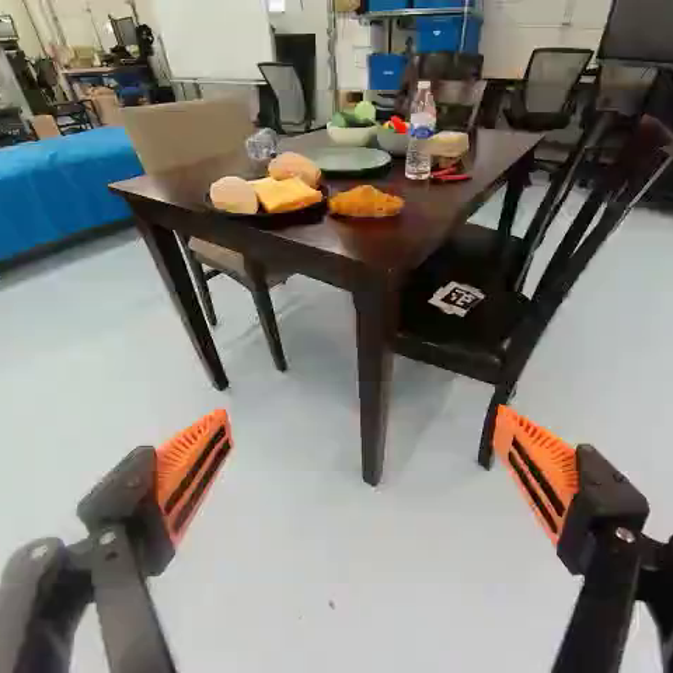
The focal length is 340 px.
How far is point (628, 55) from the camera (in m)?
2.463
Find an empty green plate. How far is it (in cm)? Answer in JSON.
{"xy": [352, 159], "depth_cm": 94.3}
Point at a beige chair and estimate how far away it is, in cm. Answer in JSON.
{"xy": [188, 133], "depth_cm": 102.0}
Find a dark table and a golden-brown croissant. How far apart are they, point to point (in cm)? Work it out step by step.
Dark table: at (393, 243), depth ≈ 55.0 cm
Golden-brown croissant: at (366, 202), depth ≈ 61.8 cm
Gap in the image plane ≈ 10.6 cm
Depth gap = 61.8 − 55.0 = 6.8 cm
Straight-line distance = √(gap in the image plane² + depth gap²) = √(10.6² + 6.8²) = 12.6 cm
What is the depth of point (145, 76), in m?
5.031
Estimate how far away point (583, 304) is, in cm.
165.4
